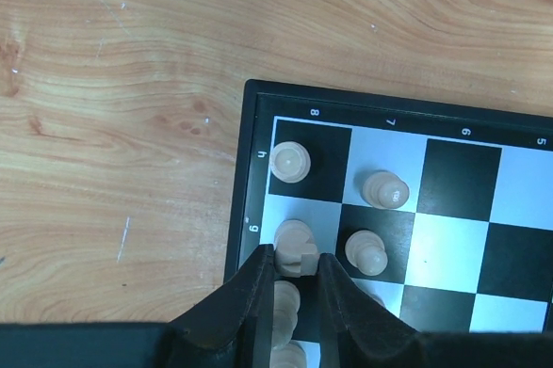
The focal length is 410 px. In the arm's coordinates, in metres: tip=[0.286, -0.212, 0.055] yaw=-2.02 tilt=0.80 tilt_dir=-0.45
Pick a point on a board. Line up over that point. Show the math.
Board: at (536, 236)
Going straight down, the gripper lands at: (296, 260)
Gap right in the picture ≈ 0.101 m
Gap up in the picture ≈ 0.007 m
Picture right, in the arm's axes = (cos(yaw), sin(yaw)) = (cos(-2.02), sin(-2.02)) = (-0.434, -0.901)
Picture up, in the arm's axes = (-sin(yaw), cos(yaw)) = (0.901, -0.434)
Move = gap right × picture right + gap up × picture up = 0.101 × (-0.434, -0.901) + 0.007 × (0.901, -0.434) = (-0.038, -0.094) m
Target = tip + move = (0.286, -0.212) + (-0.038, -0.094) = (0.248, -0.306) m
Distance to move = √((-0.038)² + (-0.094)²) = 0.101 m
Lined up before moving (within 0.02 m)? 0.101 ≥ 0.02, so no
